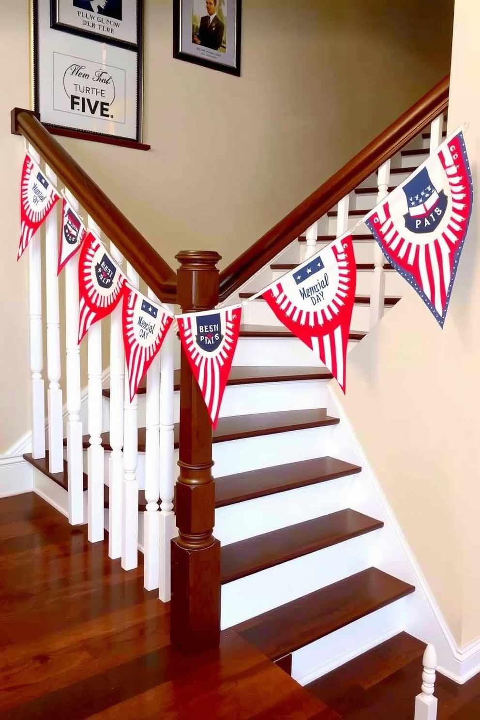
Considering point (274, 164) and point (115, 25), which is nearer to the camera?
point (115, 25)

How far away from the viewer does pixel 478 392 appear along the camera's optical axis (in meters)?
1.92

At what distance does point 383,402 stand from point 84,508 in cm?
117

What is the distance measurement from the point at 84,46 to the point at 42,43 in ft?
0.60

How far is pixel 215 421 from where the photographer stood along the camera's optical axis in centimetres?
154

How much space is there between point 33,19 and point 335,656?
256 cm

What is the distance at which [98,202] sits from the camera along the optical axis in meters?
1.86

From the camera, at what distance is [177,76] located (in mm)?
2826

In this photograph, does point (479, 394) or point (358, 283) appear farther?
point (358, 283)

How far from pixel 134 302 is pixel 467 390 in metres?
1.07

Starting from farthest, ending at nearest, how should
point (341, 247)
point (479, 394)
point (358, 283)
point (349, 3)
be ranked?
point (349, 3) → point (358, 283) → point (479, 394) → point (341, 247)

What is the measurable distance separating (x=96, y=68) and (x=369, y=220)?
5.10 ft

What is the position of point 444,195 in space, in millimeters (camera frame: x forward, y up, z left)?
(1666, 451, -561)

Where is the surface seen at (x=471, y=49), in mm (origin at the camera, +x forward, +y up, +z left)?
(1812, 924, -689)

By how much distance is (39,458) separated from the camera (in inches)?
97.8

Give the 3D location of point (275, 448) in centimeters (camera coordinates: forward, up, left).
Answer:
(226, -33, -13)

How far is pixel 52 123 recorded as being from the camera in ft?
8.11

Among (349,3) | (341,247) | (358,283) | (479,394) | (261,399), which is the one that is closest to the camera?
(341,247)

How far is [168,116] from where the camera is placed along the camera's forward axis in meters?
2.82

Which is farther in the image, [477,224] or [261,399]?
[261,399]

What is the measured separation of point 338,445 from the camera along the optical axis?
93.7 inches

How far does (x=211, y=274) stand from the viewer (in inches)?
60.7

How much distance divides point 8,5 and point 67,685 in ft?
7.68
